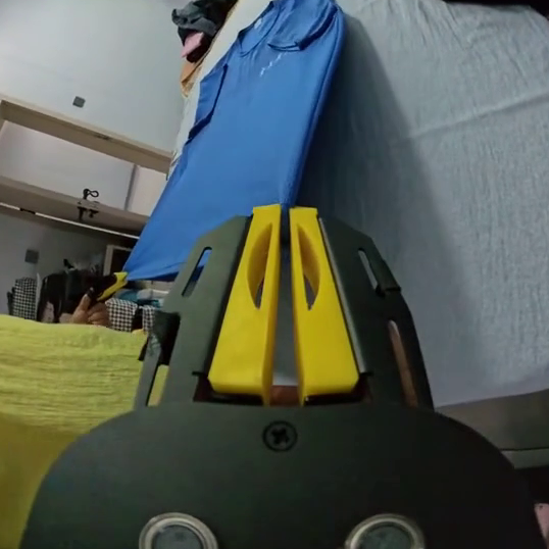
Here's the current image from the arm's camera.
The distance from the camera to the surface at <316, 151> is 39 centimeters.
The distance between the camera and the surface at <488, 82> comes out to 20 centimeters.
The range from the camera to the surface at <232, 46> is 69 centimeters.
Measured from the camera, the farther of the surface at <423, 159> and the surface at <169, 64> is the surface at <169, 64>.
